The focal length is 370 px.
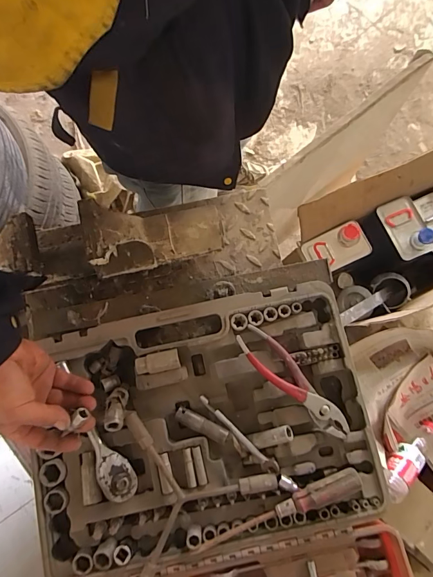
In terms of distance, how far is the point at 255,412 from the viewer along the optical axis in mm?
537

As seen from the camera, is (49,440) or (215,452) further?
(215,452)

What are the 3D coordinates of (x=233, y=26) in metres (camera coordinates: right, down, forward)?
(0.015, -0.242, 0.344)

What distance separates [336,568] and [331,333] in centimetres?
30.8

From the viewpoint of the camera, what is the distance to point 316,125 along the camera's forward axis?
4.855 ft

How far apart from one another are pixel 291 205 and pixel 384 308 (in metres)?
0.39

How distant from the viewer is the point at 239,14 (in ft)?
1.11

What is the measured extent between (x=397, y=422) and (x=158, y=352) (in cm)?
75.9

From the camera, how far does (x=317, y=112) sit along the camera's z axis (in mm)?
1488

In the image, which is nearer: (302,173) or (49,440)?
(49,440)

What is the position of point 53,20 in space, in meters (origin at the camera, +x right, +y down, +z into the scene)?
(-0.091, -0.150, 0.208)

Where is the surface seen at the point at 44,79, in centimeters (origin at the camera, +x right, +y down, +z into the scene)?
(-10.4, -12.7, 22.4)

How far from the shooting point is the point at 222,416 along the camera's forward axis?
518 millimetres

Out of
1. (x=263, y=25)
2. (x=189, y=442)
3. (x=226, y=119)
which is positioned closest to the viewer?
(x=263, y=25)

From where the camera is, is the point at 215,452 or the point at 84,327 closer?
the point at 215,452

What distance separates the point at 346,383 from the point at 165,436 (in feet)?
0.88

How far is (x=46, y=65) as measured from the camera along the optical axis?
0.718 ft

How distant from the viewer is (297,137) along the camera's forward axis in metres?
1.47

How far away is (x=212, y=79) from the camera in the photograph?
14.69 inches

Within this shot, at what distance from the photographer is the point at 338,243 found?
1047 mm

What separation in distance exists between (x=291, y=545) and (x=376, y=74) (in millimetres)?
1683

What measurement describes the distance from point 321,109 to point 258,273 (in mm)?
1183

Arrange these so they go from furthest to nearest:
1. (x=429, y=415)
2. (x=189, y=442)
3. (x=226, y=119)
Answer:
(x=429, y=415) > (x=189, y=442) > (x=226, y=119)
